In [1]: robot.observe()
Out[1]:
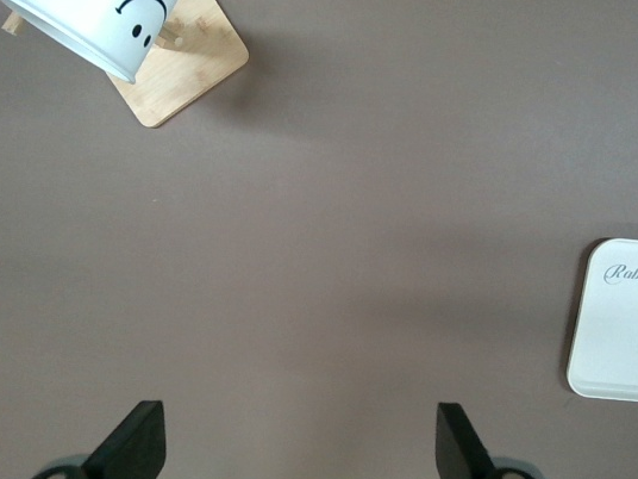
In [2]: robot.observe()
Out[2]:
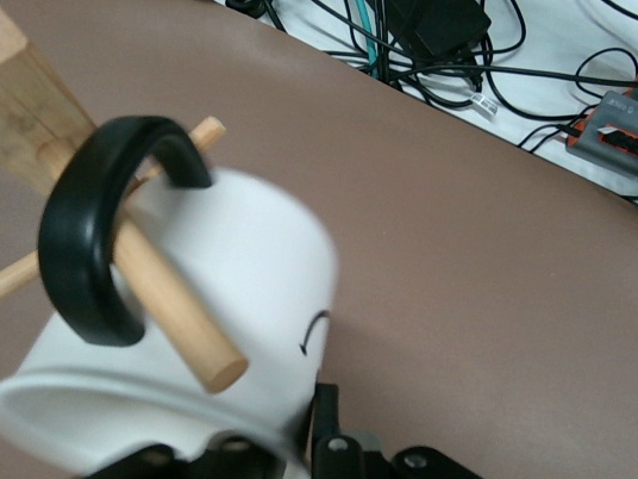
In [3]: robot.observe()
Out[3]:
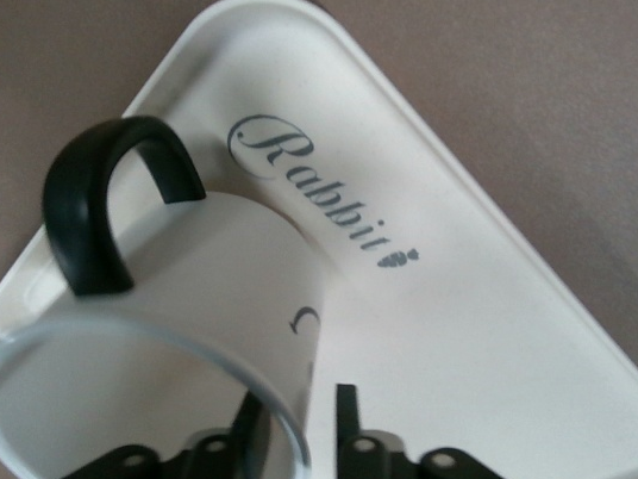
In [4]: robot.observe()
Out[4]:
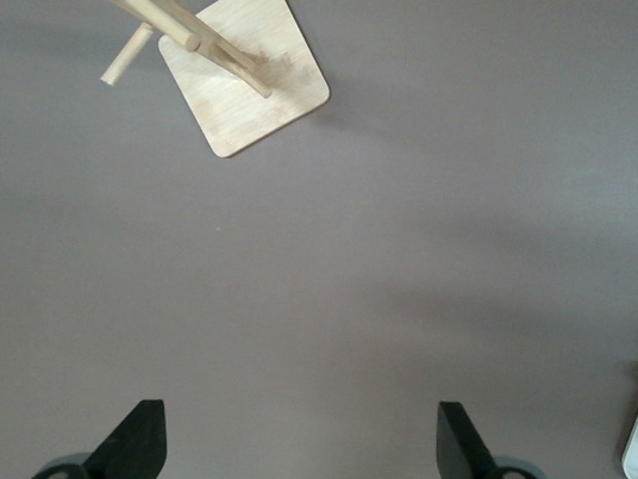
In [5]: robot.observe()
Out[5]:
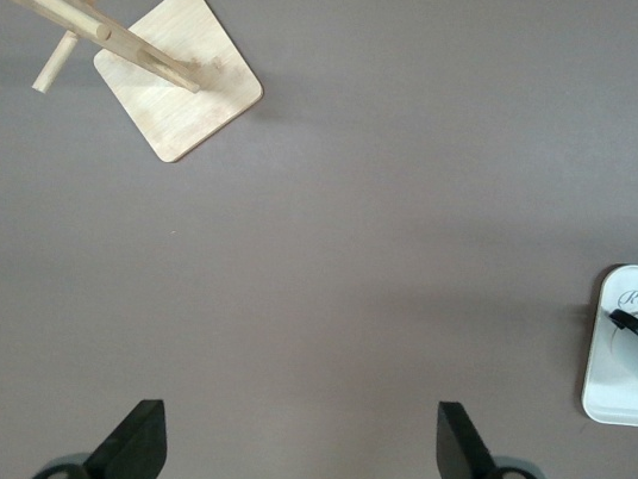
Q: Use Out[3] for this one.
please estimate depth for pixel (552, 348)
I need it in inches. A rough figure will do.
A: 8 inches
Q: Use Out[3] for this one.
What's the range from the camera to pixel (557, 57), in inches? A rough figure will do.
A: 6 inches
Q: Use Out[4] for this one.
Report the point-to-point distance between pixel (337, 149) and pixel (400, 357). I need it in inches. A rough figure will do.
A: 11 inches
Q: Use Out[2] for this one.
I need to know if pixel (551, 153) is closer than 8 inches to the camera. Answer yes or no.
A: No
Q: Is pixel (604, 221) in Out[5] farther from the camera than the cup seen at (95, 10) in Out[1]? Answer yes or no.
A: Yes
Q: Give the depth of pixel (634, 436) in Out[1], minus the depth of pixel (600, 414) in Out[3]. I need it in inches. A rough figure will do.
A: 16 inches
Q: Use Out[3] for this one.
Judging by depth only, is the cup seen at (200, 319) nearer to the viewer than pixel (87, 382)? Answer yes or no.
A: Yes
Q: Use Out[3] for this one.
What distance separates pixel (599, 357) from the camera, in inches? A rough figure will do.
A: 8 inches
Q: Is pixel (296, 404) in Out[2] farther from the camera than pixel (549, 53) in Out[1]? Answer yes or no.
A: No
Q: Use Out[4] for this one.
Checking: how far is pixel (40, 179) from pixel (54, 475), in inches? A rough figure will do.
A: 24 inches
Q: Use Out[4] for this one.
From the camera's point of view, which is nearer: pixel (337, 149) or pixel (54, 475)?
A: Pixel (54, 475)
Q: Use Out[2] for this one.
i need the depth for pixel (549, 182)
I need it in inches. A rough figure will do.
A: 19 inches
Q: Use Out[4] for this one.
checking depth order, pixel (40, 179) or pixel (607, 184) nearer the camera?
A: Pixel (607, 184)
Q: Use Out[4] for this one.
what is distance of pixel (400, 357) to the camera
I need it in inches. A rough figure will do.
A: 23 inches
